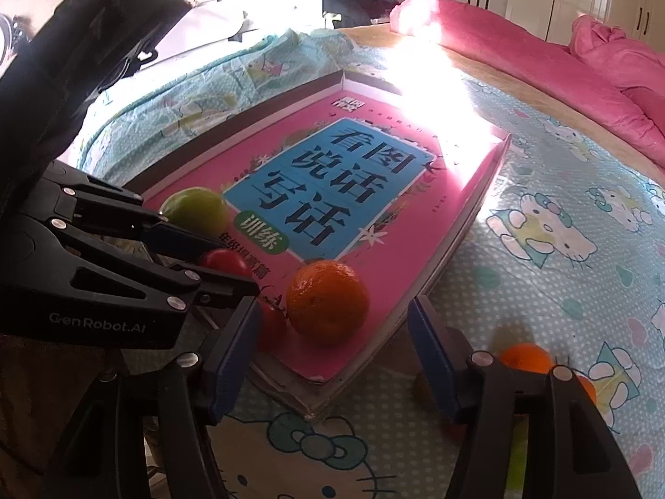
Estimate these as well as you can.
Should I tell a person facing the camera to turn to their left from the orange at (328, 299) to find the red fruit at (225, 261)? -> No
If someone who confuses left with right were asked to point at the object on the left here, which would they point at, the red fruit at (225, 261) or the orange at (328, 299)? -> The orange
